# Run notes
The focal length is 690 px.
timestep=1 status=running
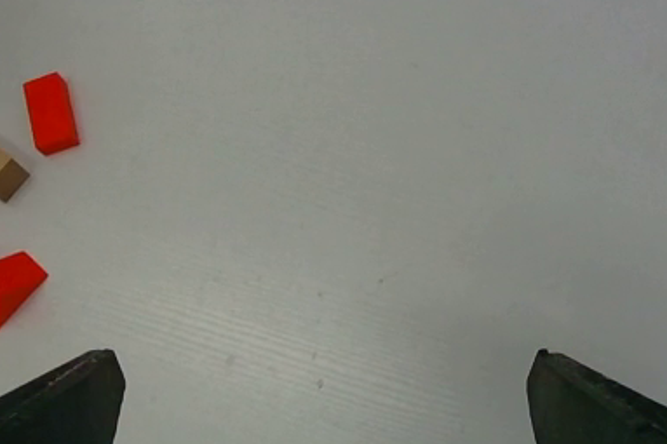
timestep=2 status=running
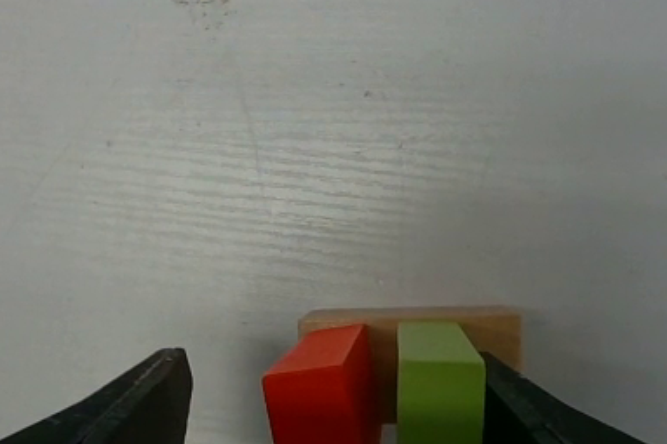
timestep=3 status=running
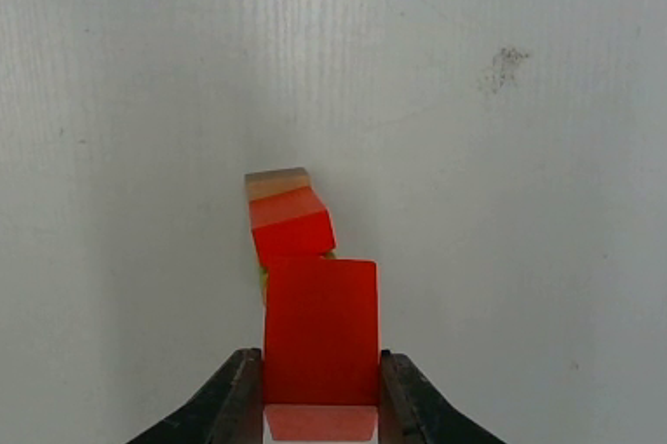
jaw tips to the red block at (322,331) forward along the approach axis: 0.2 inches
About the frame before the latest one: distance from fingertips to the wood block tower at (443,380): 1.9 inches
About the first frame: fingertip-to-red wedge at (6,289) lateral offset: left: 7.2 inches
